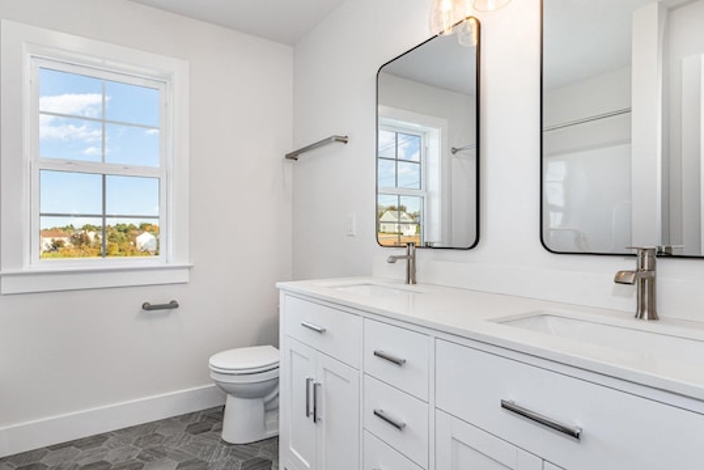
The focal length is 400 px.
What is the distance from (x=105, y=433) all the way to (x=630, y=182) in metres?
2.71

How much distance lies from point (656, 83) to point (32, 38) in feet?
8.87

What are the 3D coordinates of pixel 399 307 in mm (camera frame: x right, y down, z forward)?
(141, 217, 1216)

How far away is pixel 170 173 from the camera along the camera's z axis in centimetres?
247

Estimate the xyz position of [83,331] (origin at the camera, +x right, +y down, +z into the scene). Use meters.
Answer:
(-1.51, 0.54, 2.16)

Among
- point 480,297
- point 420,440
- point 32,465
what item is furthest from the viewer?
point 32,465

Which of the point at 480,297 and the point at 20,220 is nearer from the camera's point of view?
the point at 480,297

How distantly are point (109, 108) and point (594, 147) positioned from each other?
8.13 feet

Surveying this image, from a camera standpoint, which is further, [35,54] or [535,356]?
[35,54]

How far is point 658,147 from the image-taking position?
1.12 m

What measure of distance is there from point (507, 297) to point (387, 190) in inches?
32.3

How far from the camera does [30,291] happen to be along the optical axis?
6.59 feet

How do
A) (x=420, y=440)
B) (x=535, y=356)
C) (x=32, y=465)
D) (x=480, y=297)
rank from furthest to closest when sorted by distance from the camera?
(x=32, y=465) → (x=480, y=297) → (x=420, y=440) → (x=535, y=356)

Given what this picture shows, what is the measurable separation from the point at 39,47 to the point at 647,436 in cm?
286

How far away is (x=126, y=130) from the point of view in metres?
2.37

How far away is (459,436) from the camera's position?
0.96 meters

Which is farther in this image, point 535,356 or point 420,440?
point 420,440

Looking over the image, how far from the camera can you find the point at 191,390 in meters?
2.48

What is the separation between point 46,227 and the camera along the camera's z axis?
213 centimetres

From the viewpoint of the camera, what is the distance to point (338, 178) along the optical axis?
2399 millimetres

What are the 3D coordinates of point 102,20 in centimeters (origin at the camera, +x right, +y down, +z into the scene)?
(-142, -122, 222)

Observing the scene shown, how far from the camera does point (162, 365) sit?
2400mm

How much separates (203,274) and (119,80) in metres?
1.28
